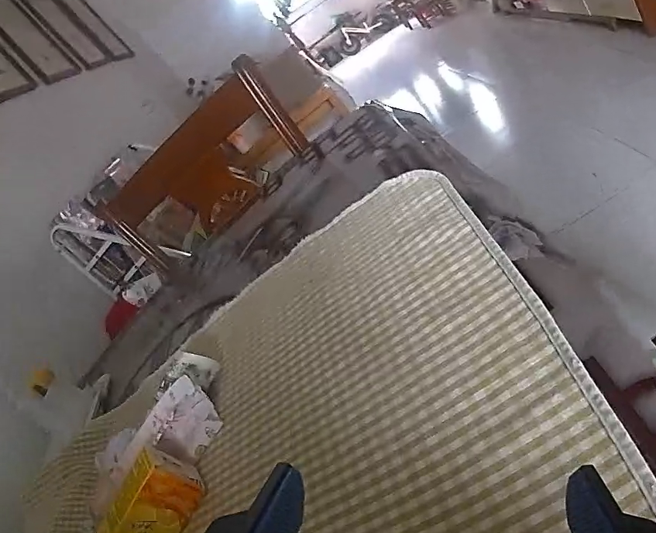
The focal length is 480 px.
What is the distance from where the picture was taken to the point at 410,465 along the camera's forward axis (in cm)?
25.1

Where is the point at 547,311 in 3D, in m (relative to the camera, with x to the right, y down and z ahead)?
(0.127, 0.024, 0.256)

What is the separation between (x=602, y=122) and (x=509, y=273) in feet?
5.81

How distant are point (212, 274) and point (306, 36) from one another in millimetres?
5016

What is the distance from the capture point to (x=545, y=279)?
28.0 cm

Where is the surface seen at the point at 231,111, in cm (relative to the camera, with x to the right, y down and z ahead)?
(-18.7, -29.1, 84.9)

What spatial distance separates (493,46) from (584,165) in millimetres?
1916

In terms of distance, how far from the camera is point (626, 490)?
0.16m

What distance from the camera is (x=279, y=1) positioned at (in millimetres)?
4756

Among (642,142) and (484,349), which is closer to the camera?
(484,349)

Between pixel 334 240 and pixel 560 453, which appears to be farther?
pixel 334 240

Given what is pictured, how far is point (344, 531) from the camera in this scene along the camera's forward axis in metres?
0.25

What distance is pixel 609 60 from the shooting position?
6.447 ft

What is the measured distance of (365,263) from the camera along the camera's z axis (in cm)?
43.5

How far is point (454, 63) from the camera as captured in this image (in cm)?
322.5

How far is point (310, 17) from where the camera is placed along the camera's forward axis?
491.1 cm

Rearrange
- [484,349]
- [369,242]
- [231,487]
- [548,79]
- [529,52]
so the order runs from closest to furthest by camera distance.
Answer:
1. [484,349]
2. [231,487]
3. [369,242]
4. [548,79]
5. [529,52]

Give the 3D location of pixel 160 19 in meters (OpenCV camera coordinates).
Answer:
(-1.426, -2.002, 3.312)

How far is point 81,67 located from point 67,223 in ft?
4.73

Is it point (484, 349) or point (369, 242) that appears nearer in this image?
point (484, 349)

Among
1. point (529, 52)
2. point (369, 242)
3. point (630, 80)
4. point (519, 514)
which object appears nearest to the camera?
point (519, 514)

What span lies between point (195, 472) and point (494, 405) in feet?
0.91

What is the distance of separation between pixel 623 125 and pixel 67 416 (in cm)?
196.5
